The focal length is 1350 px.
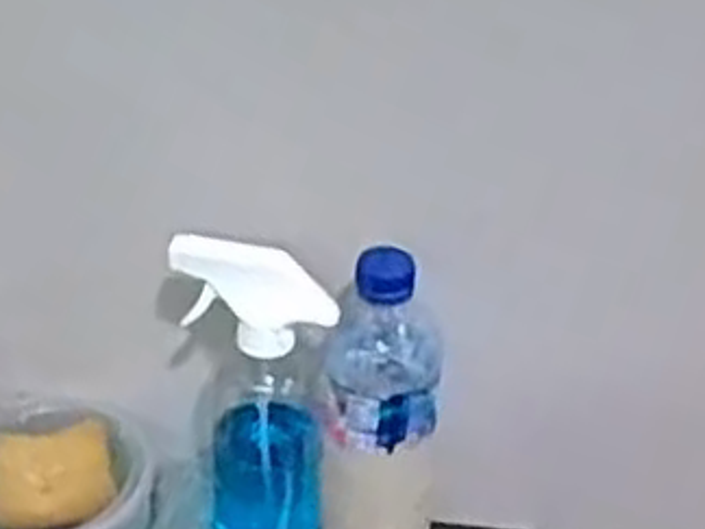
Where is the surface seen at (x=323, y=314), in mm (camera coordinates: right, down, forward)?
(-16, 27, 722)

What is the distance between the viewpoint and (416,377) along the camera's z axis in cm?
79.2

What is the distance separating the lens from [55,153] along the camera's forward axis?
0.853 m

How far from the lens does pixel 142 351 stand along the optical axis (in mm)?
859

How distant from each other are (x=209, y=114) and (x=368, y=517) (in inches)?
10.64

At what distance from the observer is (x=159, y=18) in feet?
2.658

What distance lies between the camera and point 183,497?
0.857 metres

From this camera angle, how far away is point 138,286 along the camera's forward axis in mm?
855

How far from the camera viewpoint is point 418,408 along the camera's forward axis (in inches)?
29.05

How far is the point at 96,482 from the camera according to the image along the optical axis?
31.00 inches

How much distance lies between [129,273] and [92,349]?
5.7cm

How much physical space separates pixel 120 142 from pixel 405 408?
0.872 feet

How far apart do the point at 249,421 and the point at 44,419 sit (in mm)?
135

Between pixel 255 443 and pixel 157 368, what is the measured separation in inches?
3.92

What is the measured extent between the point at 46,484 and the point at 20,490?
0.016 meters

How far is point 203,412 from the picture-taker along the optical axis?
0.859 m

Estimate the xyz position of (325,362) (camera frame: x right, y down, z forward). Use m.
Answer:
(-0.016, 0.058, 0.795)

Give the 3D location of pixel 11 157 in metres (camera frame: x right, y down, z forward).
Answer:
(-0.218, -0.069, 0.847)
